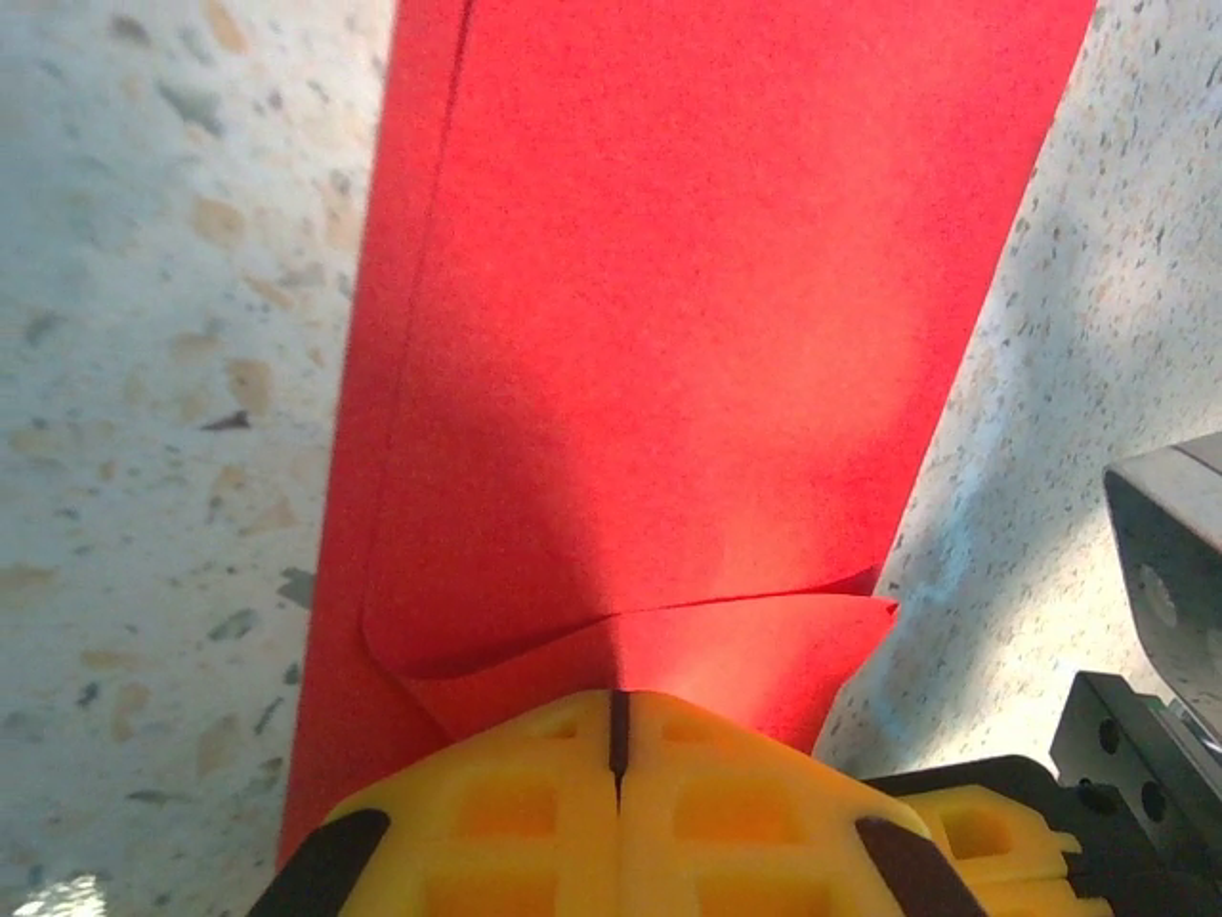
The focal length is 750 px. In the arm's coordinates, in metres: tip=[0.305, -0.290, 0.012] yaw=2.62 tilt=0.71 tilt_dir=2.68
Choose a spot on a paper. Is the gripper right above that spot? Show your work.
Paper: at (707, 287)
Where the gripper would land: (607, 718)
Error right in the image ≈ 0.014 m
Error up in the image ≈ 0.054 m
Image right, in the arm's axes = (cos(yaw), sin(yaw)) = (cos(2.62), sin(2.62)) = (-0.867, 0.498)
Image up, in the arm's axes = (-sin(yaw), cos(yaw)) = (-0.498, -0.867)
Move = error right × image right + error up × image up = 0.014 × (-0.867, 0.498) + 0.054 × (-0.498, -0.867) = (-0.039, -0.040) m
Goal = tip + move = (0.305, -0.290) + (-0.039, -0.040) = (0.266, -0.330) m
Distance to move = √((-0.039)² + (-0.040)²) = 0.056 m
Lined up (within 0.02 m)? 0.056 ≥ 0.02, so no
